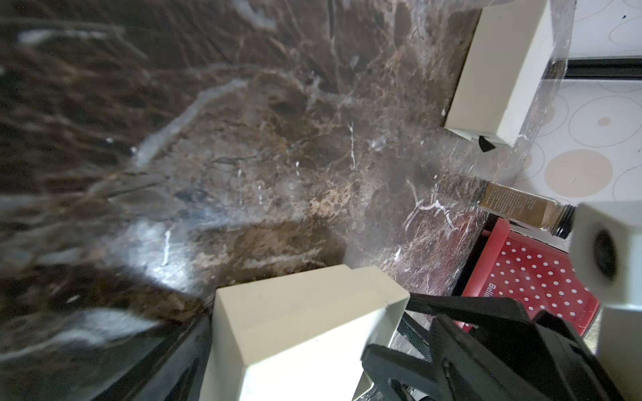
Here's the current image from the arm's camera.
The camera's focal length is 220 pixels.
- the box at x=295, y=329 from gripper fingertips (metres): 0.012
